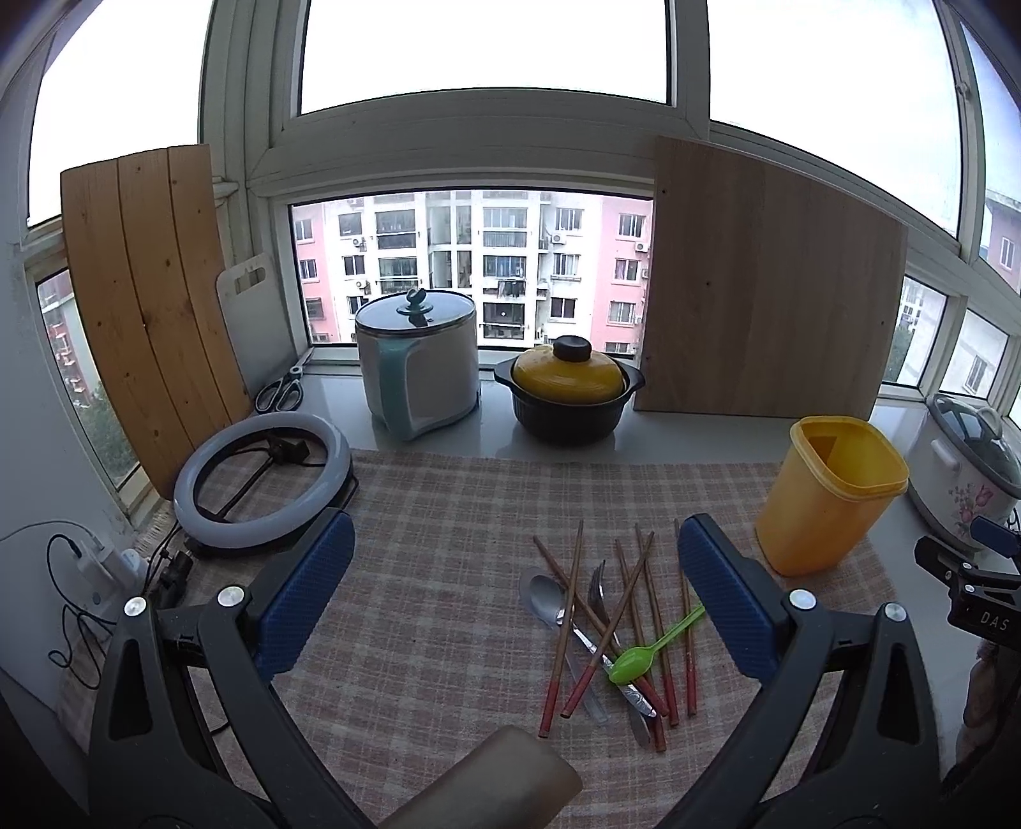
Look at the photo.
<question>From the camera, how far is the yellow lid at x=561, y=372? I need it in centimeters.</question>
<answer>47.9 cm</answer>
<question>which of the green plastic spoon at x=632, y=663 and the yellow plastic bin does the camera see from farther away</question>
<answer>The yellow plastic bin</answer>
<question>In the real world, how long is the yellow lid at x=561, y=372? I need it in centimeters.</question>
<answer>14.4 cm</answer>
